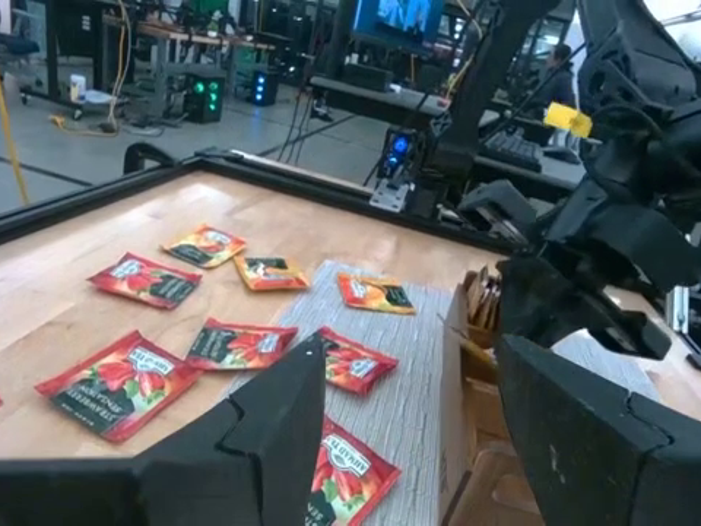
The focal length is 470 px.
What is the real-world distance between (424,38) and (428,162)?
0.67 m

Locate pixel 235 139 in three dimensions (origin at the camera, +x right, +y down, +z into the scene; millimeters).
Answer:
(-815, -878, 3397)

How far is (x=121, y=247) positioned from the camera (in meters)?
0.45

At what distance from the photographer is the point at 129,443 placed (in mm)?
260

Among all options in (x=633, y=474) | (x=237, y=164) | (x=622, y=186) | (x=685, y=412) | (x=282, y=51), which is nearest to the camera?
(x=633, y=474)

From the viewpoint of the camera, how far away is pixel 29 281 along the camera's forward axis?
1.228ft

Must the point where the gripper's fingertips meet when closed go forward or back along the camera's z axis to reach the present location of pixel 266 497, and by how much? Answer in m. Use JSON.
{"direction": "back", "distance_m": 0.046}

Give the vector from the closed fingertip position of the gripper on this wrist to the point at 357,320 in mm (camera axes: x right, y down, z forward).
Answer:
(-7, 32, 318)

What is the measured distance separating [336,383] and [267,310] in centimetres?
10.5

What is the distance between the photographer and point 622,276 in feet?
0.98

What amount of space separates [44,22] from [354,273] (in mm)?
3918

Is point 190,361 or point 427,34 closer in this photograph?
point 190,361

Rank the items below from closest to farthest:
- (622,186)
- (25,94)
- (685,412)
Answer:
1. (622,186)
2. (685,412)
3. (25,94)

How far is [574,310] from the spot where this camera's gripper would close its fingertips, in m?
0.25

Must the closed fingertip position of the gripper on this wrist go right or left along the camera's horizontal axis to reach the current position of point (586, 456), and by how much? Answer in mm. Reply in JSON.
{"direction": "right", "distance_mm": 22}

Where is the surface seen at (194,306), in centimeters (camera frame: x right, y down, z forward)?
(-12.8, 3.6, 39.4)

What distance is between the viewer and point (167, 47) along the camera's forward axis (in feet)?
11.22

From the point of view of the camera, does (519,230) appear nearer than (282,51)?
Yes

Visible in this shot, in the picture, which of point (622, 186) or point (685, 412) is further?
point (685, 412)

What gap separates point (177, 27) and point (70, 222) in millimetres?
3507

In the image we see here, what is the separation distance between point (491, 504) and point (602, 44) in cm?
32.3

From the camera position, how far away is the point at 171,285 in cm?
40.8

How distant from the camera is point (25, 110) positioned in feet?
10.63

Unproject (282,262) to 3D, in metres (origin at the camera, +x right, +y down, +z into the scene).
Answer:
(-0.071, -0.001, 0.497)

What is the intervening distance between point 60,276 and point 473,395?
0.34 metres

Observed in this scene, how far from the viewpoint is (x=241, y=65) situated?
4.07 m

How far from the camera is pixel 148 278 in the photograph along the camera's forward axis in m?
0.41
